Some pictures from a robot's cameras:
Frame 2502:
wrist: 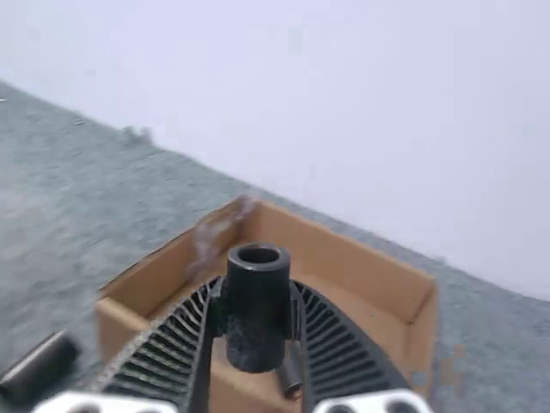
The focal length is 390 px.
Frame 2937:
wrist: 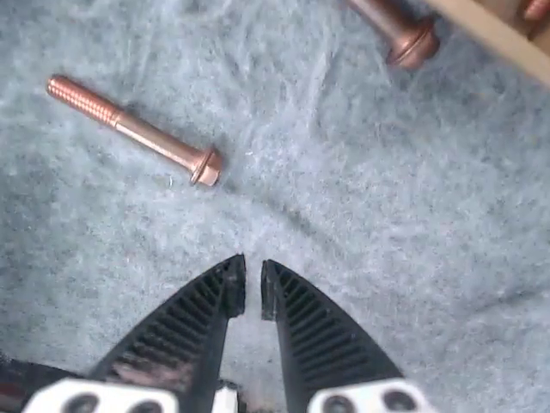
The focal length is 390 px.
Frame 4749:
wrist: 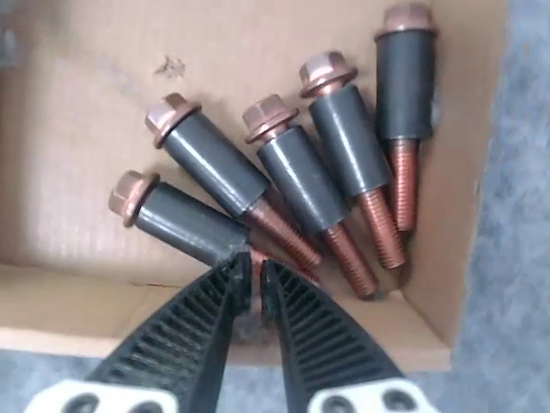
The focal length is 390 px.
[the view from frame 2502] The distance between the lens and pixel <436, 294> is 0.283 meters.
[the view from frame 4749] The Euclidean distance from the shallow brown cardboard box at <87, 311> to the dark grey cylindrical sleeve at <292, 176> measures 0.084 meters.
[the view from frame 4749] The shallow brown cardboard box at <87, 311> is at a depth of 0.132 meters.
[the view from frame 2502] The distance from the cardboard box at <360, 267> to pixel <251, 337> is 0.217 meters.
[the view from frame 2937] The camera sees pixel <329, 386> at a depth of 0.080 meters.
